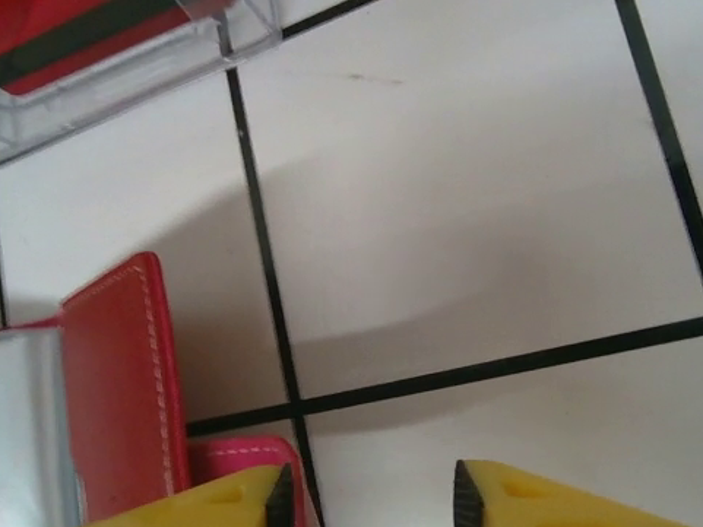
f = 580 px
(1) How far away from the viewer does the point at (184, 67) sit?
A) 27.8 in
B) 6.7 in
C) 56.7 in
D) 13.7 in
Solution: B) 6.7 in
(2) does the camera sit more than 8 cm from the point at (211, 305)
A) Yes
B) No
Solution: A) Yes
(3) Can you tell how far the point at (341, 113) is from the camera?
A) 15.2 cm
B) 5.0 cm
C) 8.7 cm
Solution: A) 15.2 cm
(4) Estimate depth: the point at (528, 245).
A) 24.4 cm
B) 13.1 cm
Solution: B) 13.1 cm
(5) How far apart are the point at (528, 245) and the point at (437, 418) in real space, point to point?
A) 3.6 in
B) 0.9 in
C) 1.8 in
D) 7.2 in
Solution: C) 1.8 in
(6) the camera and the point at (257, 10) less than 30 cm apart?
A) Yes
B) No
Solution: A) Yes
